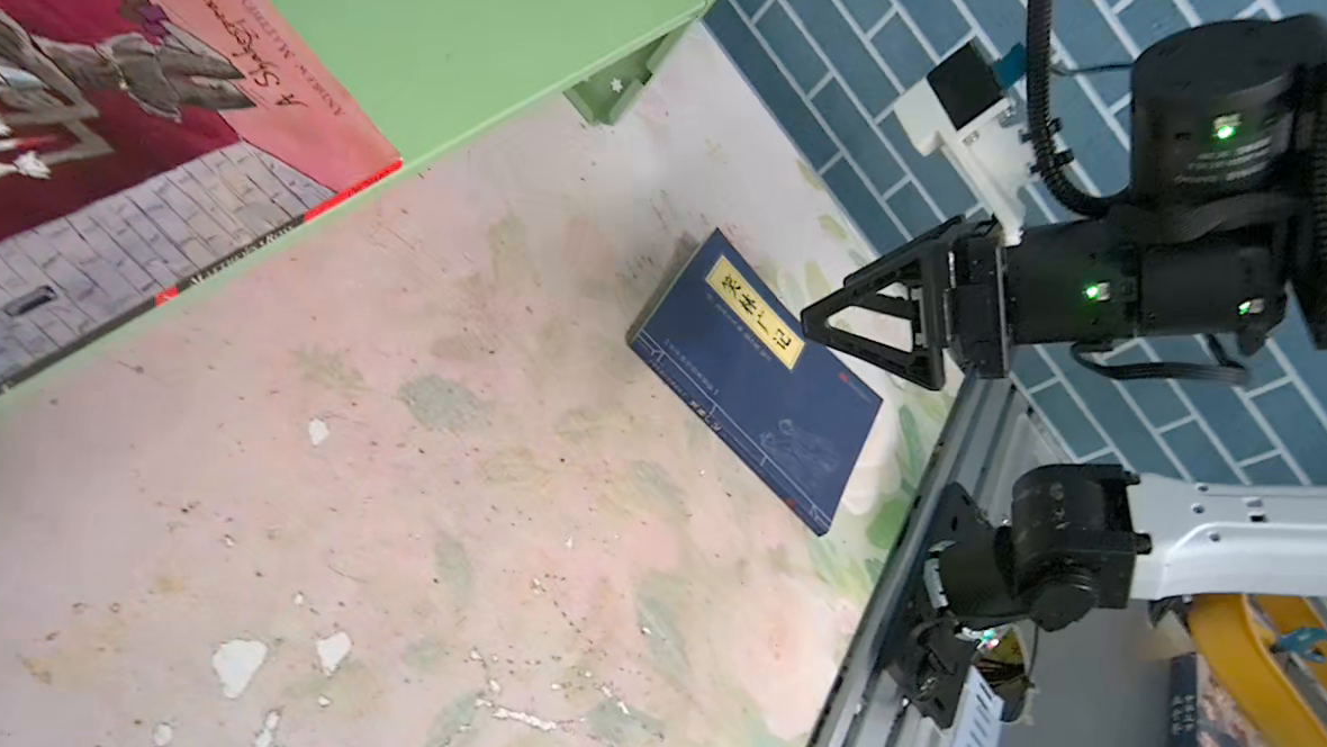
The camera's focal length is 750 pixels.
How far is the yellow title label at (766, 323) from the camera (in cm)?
54.7
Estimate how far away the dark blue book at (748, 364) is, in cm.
53.5
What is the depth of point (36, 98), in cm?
21.0
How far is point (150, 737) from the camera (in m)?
0.275
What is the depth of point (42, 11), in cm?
21.9
